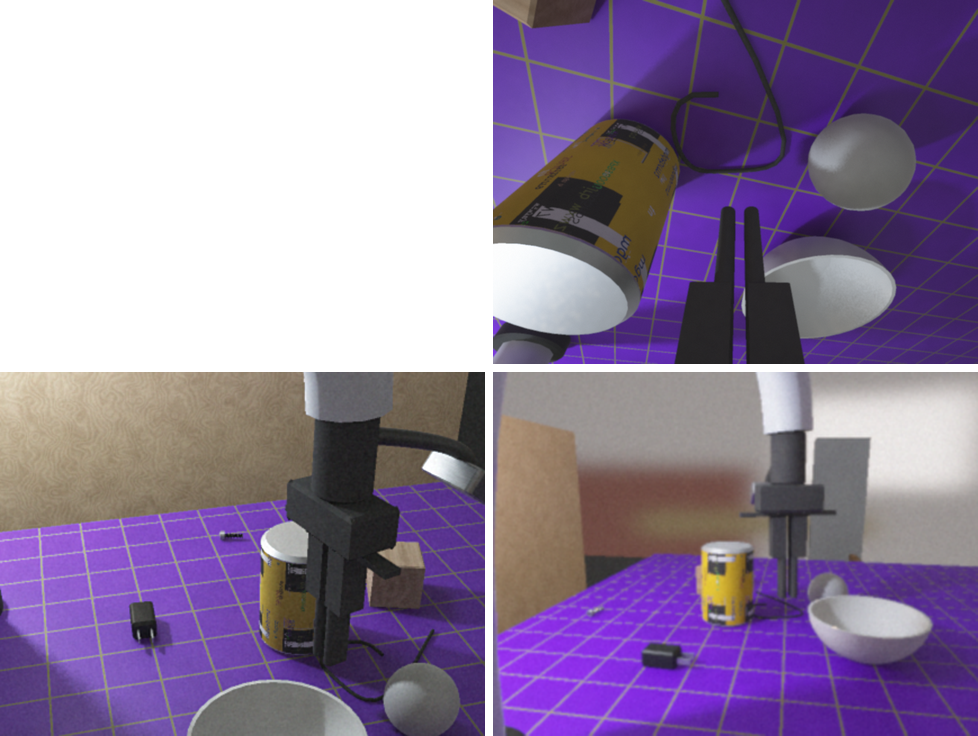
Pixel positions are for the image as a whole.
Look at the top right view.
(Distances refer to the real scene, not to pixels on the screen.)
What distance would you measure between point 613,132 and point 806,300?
25.6 cm

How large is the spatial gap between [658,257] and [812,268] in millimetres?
163

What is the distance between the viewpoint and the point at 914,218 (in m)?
0.231

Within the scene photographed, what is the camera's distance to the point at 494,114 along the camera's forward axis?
171mm

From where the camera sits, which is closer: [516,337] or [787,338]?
[787,338]

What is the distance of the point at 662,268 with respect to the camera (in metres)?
0.270

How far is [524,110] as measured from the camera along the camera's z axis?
0.556 feet

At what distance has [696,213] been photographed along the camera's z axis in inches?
8.85

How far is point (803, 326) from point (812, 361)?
0.706ft

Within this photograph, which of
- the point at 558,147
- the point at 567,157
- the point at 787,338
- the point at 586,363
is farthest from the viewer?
the point at 586,363

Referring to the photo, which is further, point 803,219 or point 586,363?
point 586,363

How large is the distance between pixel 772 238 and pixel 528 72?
22.6 centimetres

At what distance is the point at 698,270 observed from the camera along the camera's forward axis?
0.272m

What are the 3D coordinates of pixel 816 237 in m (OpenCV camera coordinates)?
(0.070, 0.048, 0.215)

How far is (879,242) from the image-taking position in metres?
0.249

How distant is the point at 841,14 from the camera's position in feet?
0.460

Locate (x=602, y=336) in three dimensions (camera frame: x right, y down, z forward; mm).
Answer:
(-191, 222, 358)
